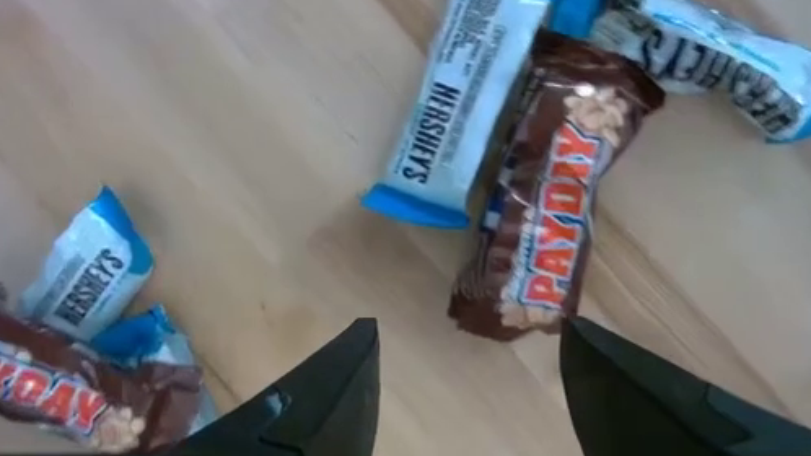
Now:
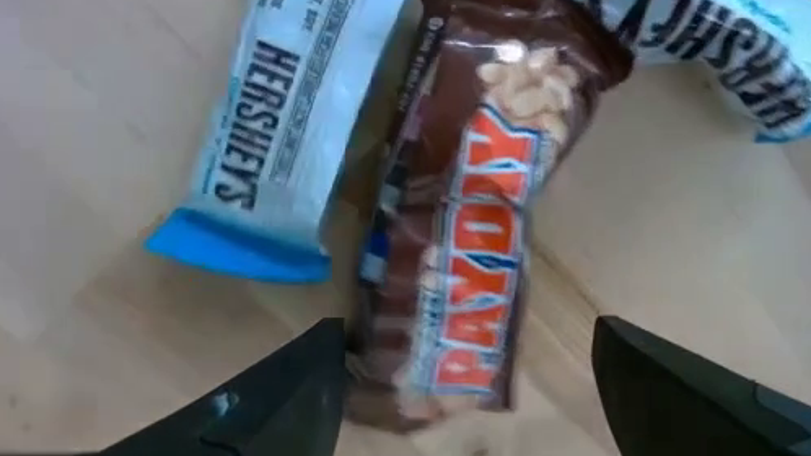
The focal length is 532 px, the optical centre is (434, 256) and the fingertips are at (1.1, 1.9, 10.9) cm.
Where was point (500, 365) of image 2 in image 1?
[568, 291]
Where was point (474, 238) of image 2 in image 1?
[557, 204]
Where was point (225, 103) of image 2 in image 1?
[412, 119]
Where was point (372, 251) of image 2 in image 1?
[491, 210]
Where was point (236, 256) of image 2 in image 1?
[414, 213]
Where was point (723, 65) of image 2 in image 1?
[733, 92]
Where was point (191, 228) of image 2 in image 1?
[385, 196]
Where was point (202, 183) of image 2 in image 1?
[395, 167]
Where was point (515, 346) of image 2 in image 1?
[583, 275]
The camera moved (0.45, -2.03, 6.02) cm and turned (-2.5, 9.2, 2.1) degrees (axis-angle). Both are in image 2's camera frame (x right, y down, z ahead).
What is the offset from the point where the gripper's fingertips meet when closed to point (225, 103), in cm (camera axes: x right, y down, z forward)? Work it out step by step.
In image 1: (412, 119)
Lens distortion: small
With the camera's turn undone = (412, 119) rotated by (2.5, -9.2, -2.1) degrees = (319, 93)
Parallax in x = 319 − 225 = 94 px
Pixels from centre = 319 − 434 = -115 px
Depth = (focal length × move right − pixels from centre × move ahead) ÷ parallax = (532 × 0.45 − (-115) × 6.02) ÷ 94 = (239.4 − (-692.3)) ÷ 94 = 931.7 ÷ 94 = 9.9 cm
Right of the camera = (x − centre x) × depth ÷ focal length = (225 − 434) × 9.9 ÷ 532 = -3.9 cm
Down from the camera = (y − centre y) × depth ÷ focal length = (103 − 256) × 9.9 ÷ 532 = -2.8 cm
From the fingertips = (right, down, depth) − fingertips = (-3.9, -2.8, 9.9) − (1.1, 1.9, 10.9) = (-5.0, -4.7, -1.0) cm
Between the fingers? no
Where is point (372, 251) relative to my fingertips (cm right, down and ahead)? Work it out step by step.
In image 1: (491, 210)
Lens distortion: small
With the camera's turn undone = (491, 210) rotated by (2.5, -9.2, -2.1) degrees = (403, 186)
Parallax in y = 186 − 251 = -65 px
Pixels from centre = 186 − 256 = -70 px
Depth = (focal length × move down − pixels from centre × move ahead) ÷ parallax = (532 × (-2.03) − (-70) × 6.02) ÷ (-65) = (-1079.96 − (-421.4)) ÷ (-65) = -658.56 ÷ (-65) = 10.1 cm
Right of the camera = (x − centre x) × depth ÷ focal length = (372 − 434) × 10.1 ÷ 532 = -1.2 cm
Down from the camera = (y − centre y) × depth ÷ focal length = (251 − 256) × 10.1 ÷ 532 = -0.1 cm
From the fingertips = (right, down, depth) − fingertips = (-1.2, -0.1, 10.1) − (1.1, 1.9, 10.9) = (-2.3, -2.0, -0.8) cm
Between the fingers? no
